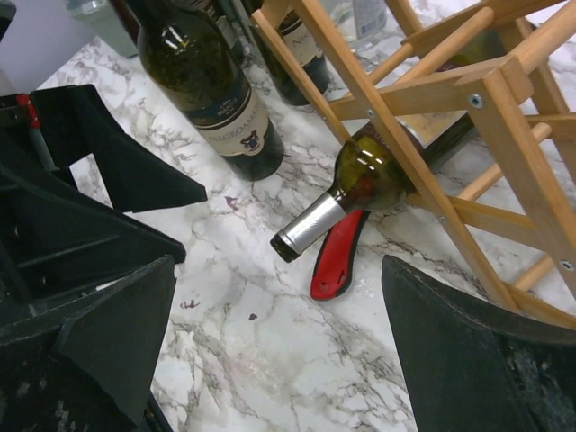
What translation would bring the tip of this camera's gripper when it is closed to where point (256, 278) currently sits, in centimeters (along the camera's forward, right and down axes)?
(25.4, -3.3, 4.9)

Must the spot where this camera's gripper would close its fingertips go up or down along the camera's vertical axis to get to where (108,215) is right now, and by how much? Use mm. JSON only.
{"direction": "up", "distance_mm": 21}

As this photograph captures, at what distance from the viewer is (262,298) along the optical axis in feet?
1.287

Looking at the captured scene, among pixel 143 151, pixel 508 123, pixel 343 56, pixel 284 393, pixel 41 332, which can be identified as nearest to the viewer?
pixel 41 332

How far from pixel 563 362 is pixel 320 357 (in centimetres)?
32.5

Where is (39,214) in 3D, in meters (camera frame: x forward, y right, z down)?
(0.177, -0.128, -0.002)

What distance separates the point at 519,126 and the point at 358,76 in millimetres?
115

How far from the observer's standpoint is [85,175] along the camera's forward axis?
0.549 m

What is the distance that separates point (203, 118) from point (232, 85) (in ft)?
0.137

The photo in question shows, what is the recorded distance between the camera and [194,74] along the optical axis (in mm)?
292

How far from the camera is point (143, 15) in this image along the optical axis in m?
0.260

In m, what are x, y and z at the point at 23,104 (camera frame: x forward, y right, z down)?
(0.212, -0.162, -0.069)

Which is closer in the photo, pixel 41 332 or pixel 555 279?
pixel 41 332

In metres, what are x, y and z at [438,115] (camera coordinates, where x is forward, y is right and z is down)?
(0.285, 0.120, -0.084)

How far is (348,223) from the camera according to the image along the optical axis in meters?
0.374

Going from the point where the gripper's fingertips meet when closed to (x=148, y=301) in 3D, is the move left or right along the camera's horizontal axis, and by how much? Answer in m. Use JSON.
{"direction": "left", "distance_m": 0.043}

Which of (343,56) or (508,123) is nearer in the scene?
(508,123)

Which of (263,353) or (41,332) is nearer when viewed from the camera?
(41,332)

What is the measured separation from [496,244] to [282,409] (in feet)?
0.869

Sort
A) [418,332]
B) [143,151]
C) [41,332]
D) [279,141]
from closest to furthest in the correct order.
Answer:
[41,332] → [418,332] → [143,151] → [279,141]

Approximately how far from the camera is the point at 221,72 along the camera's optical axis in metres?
0.305

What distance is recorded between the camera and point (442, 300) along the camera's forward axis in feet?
0.306

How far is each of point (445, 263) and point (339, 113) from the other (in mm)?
181

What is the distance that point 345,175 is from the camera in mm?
306

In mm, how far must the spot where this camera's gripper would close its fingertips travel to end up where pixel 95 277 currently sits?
112

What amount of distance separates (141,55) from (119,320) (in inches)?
10.40

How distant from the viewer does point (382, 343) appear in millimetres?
340
